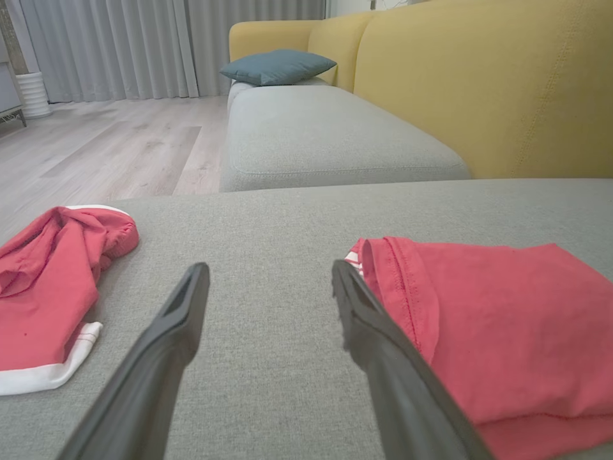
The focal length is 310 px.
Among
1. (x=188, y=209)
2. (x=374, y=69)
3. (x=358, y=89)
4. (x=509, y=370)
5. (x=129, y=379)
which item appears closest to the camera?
(x=129, y=379)

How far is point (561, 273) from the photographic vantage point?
10.13 inches

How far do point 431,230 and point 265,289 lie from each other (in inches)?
8.17

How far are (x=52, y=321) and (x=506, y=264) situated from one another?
1.180ft

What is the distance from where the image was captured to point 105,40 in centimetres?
301.4

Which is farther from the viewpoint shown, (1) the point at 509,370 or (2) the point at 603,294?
(2) the point at 603,294

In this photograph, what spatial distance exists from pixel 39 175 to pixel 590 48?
2.041 metres

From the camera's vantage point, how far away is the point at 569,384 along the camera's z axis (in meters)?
0.199

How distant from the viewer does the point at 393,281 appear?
0.734ft

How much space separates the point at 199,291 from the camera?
8.8 centimetres

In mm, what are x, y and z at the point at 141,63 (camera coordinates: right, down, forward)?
(-1754, -1786, 3180)

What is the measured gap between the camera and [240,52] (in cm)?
260.6

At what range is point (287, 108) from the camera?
1038 mm

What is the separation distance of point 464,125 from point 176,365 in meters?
0.901

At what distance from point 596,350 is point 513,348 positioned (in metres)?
0.064

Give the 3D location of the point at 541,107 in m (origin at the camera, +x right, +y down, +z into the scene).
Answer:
(0.446, -0.234, 0.643)

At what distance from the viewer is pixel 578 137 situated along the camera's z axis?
66.2 centimetres

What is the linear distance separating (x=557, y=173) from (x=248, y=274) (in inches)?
28.33

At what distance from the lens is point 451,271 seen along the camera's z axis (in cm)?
23.6

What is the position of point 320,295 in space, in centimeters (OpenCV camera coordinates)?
(1.2, 5.8, 27.8)

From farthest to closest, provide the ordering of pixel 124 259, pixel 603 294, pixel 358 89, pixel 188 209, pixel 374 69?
pixel 358 89
pixel 374 69
pixel 188 209
pixel 124 259
pixel 603 294

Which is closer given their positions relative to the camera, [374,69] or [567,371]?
[567,371]

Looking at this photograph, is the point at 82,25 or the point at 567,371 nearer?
the point at 567,371
